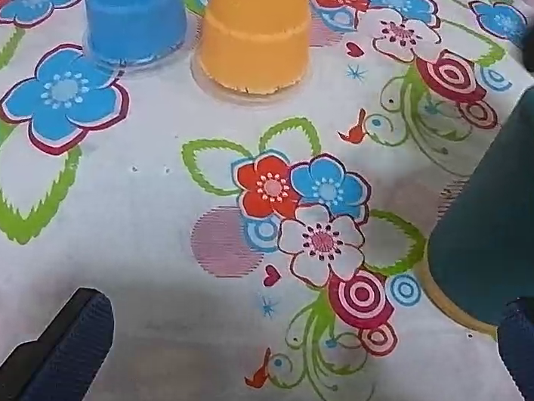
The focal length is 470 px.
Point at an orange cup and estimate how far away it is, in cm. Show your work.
Pixel: (252, 48)
Opposite edges: (206, 8), (310, 23)
Span in the image = sqrt((310 - 206)**2 + (23 - 8)**2) = 105 px
True span ~ 5.9 cm
Depth = focal length * true span / span in the image = 470 * 5.9 / 105 = 26.4 cm
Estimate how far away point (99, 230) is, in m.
0.204
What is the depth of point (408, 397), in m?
0.174
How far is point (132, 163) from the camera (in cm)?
23.1
